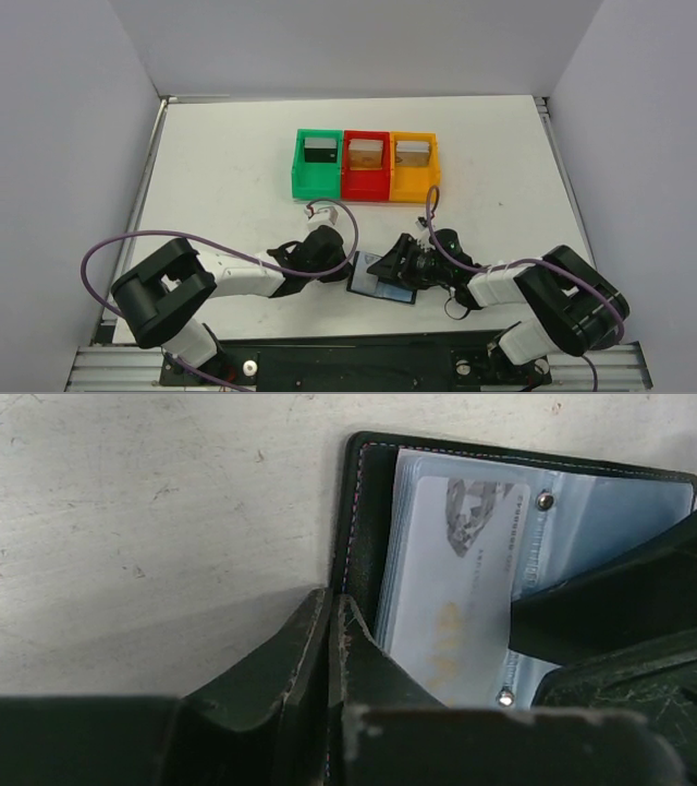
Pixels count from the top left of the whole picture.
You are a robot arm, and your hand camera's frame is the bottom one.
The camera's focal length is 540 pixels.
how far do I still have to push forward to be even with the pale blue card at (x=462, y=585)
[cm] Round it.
1 cm along the approach axis.
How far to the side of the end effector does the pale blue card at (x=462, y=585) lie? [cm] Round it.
That's 4 cm to the right.
